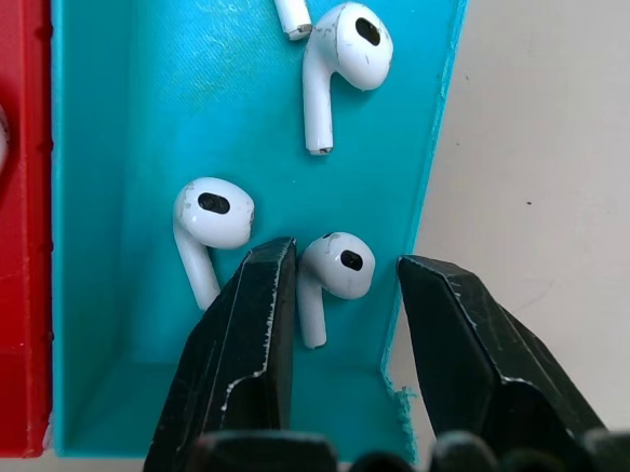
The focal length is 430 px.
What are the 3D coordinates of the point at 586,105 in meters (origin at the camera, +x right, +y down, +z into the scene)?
(0.071, -0.034, 0.111)

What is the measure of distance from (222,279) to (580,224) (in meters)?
0.10

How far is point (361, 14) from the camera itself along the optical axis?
0.09 meters

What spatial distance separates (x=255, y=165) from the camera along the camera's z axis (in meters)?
0.10

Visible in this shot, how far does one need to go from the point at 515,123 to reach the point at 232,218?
0.07 m

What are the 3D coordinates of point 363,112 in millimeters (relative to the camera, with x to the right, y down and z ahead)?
(11, -29, 101)

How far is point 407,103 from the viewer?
0.10 metres

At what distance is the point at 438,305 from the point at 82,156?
71mm

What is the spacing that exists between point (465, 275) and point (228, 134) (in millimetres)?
60

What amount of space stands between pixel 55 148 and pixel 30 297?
0.089ft

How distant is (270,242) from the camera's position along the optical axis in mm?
101

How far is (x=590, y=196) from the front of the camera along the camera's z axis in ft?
0.38

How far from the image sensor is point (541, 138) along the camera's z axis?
0.11 m

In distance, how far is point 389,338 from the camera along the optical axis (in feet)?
0.38

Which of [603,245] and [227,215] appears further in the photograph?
[603,245]

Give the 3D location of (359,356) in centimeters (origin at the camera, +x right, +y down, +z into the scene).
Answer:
(1.2, 3.2, 11.5)

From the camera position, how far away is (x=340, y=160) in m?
0.10

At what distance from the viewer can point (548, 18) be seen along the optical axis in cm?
10.3

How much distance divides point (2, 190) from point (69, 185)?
1.21 inches
